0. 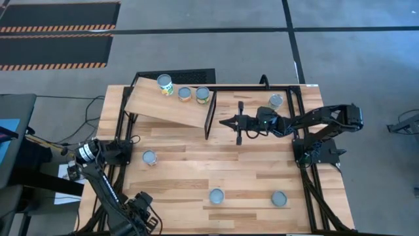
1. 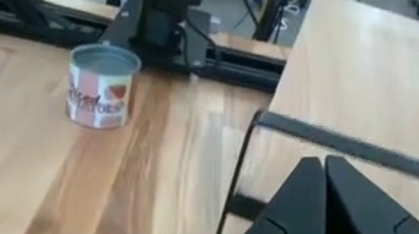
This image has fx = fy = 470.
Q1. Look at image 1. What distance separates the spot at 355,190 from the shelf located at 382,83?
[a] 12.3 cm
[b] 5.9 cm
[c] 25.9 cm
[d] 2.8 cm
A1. [c] 25.9 cm

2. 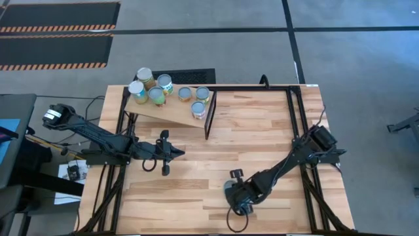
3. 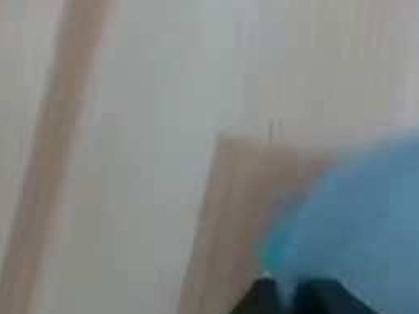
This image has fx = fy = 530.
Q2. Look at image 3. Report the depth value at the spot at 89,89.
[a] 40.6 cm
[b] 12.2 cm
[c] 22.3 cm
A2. [b] 12.2 cm

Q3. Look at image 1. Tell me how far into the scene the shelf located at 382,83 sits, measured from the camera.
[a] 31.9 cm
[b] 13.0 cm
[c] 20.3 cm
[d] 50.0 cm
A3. [a] 31.9 cm

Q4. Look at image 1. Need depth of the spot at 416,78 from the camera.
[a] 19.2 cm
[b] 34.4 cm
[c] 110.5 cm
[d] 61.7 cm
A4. [b] 34.4 cm

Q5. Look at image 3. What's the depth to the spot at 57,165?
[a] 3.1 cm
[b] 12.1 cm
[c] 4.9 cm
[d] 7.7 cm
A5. [b] 12.1 cm

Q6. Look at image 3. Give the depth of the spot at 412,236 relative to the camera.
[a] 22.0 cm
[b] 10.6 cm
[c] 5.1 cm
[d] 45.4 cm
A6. [b] 10.6 cm

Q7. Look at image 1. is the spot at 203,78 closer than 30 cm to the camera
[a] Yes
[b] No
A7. [b] No

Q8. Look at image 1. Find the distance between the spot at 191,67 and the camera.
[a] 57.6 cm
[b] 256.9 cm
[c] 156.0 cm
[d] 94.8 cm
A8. [a] 57.6 cm

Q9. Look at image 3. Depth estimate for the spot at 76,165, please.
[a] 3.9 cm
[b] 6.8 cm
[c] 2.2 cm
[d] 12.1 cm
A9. [d] 12.1 cm

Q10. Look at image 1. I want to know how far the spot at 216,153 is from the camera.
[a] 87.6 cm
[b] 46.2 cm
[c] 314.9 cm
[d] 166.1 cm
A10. [b] 46.2 cm

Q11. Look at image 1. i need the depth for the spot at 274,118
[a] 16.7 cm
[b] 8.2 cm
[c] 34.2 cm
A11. [a] 16.7 cm

